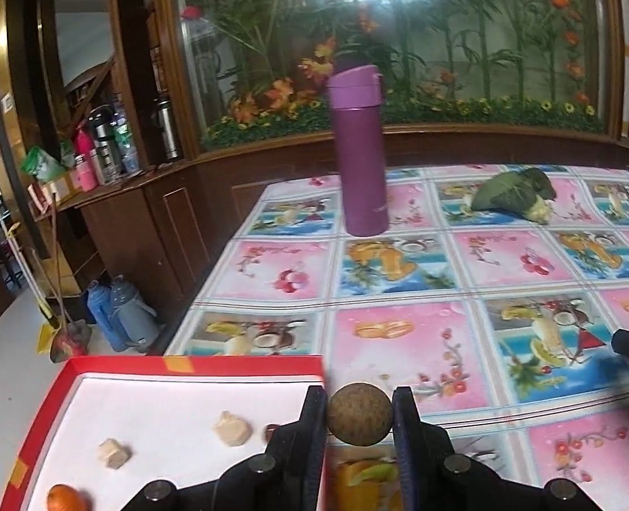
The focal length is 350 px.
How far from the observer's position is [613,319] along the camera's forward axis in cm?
25.4

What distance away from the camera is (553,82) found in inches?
42.47

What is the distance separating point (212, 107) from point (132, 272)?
0.833 m

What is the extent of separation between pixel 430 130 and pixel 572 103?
2.164ft

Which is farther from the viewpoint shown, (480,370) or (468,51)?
(468,51)

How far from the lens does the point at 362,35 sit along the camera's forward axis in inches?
44.39

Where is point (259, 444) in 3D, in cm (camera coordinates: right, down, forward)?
(-4.2, 13.0, 22.0)

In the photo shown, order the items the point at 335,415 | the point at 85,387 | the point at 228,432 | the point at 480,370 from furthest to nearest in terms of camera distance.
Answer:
1. the point at 85,387
2. the point at 480,370
3. the point at 228,432
4. the point at 335,415

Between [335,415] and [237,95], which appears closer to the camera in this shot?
[335,415]

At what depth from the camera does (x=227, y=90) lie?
1.320 meters

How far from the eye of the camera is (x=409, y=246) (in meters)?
0.438

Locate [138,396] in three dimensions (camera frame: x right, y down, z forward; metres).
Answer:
(-0.160, 0.117, 0.267)

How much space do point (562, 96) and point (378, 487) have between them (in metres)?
1.559

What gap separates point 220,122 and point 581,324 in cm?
144.6

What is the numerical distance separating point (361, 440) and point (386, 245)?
36.2 centimetres

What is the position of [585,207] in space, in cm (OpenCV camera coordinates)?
(45.0, -10.1, 46.6)

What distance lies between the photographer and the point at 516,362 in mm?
245

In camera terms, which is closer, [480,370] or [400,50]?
[480,370]

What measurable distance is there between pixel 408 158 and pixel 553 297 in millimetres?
1047

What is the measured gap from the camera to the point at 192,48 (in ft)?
4.055

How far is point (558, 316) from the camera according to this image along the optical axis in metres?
0.277

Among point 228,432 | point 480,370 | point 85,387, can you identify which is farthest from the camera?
point 85,387

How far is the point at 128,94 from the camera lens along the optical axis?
4.148 feet
